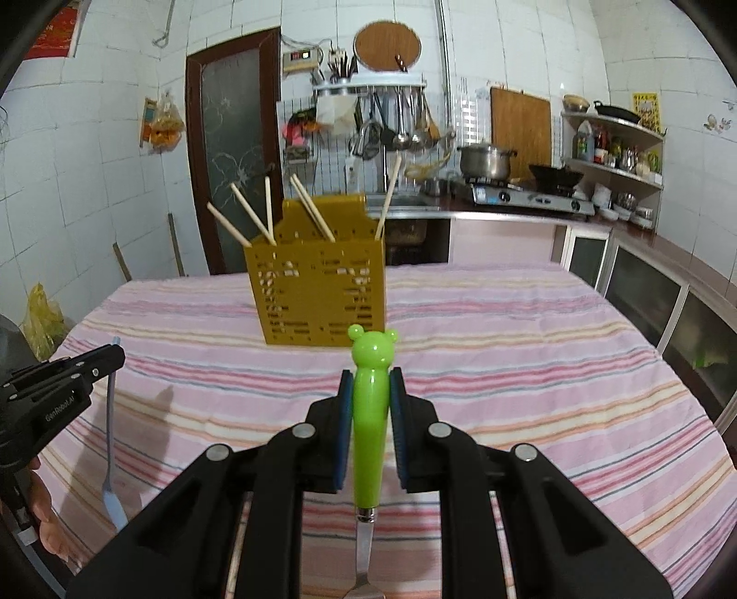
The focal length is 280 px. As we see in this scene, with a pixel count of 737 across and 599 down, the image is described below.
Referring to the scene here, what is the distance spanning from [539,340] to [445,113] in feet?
4.817

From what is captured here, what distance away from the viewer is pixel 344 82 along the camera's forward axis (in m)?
1.147

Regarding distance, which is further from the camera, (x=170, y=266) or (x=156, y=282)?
(x=170, y=266)

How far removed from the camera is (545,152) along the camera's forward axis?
4.392 ft

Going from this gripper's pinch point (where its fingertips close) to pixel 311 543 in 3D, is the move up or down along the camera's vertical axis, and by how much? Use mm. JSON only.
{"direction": "down", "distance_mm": 126}

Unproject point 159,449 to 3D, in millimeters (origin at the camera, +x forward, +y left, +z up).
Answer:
(192, 204, -142)

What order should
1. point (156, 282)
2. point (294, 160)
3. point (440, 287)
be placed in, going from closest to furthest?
point (440, 287)
point (156, 282)
point (294, 160)

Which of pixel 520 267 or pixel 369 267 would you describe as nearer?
pixel 369 267

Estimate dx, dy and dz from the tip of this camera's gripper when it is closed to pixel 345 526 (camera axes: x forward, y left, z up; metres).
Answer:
(0.021, 0.018, -0.118)

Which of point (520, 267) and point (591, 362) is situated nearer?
point (591, 362)

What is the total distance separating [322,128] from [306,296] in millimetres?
1343

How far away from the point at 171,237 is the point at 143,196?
393mm

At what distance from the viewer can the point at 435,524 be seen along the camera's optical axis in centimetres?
14.8

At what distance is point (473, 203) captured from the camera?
1.089 m

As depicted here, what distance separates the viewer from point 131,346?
1.072 ft

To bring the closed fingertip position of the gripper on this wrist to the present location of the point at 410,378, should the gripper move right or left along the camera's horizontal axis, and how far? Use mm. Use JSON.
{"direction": "right", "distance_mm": 40}

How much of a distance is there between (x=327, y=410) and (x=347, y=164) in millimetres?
1516

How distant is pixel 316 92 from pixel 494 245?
3.934 ft

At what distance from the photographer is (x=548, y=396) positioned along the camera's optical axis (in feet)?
0.762

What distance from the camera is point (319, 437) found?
2.88 inches

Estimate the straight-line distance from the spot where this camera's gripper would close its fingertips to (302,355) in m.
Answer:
0.209

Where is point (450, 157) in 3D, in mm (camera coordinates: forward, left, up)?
(1394, -453, 812)

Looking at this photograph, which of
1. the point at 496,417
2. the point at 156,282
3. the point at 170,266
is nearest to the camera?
the point at 496,417

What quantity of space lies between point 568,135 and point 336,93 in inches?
58.15

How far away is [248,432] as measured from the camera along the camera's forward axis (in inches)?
8.81

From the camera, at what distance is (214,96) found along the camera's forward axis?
1201 millimetres

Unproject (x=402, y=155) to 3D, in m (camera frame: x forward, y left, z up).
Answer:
(1.379, -0.177, 0.795)
